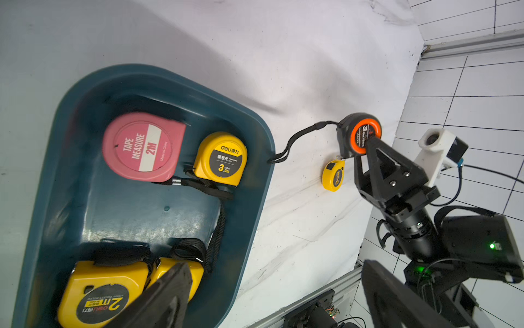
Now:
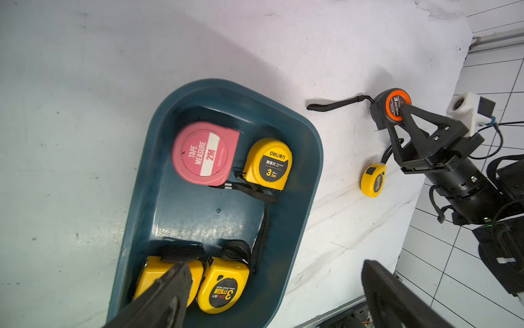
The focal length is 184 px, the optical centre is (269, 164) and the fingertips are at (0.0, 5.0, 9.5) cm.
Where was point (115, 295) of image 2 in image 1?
[20, 308]
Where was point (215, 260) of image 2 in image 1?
[163, 260]
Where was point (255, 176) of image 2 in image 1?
[205, 172]
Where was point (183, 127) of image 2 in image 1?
[115, 117]
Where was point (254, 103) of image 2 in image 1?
[201, 95]
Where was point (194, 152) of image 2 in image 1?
[130, 146]
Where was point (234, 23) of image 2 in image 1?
[179, 8]
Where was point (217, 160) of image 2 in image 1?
[159, 154]
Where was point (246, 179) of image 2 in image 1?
[196, 175]
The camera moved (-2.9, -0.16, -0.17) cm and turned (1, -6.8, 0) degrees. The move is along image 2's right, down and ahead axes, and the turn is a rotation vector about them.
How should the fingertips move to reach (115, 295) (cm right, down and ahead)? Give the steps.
Same point in image 1: (20, 308)
Lens distortion: small
Without the rotation = (20, 308) rotated by (-1, 6.8, 0) degrees = (71, 293)
Disparity in x = 71 - 115 = -44 px
Pixels from centre = 71 - 269 = -198 px
Depth = (focal length × move right - pixels from centre × move ahead) / disparity = (184 × (-2.9) - (-198) × (-0.17)) / (-44) = (-533.6 - 33.66) / (-44) = -567.26 / (-44) = 12.9 cm
Right of the camera ≈ -10.8 cm
Down from the camera ≈ 8.6 cm
From the fingertips = (right, down, depth) - fingertips = (-10.8, 8.6, 12.9) - (0.0, 5.0, 9.5) = (-10.8, 3.6, 3.4) cm
Between the fingers? no
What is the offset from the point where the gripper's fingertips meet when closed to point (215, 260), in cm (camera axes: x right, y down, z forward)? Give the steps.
Same point in image 1: (163, 260)
Lens distortion: small
Without the rotation = (163, 260) rotated by (-1, 6.8, 0) degrees = (190, 258)
Disparity in x = 190 - 215 = -25 px
Pixels from centre = 190 - 269 = -79 px
Depth = (focal length × move right - pixels from centre × move ahead) / disparity = (184 × (-2.9) - (-79) × (-0.17)) / (-25) = (-533.6 - 13.43) / (-25) = -547.03 / (-25) = 21.9 cm
Right of the camera ≈ -6.4 cm
Down from the camera ≈ 10.7 cm
From the fingertips = (right, down, depth) - fingertips = (-6.4, 10.7, 21.9) - (0.0, 5.0, 9.5) = (-6.4, 5.7, 12.4) cm
Between the fingers? no
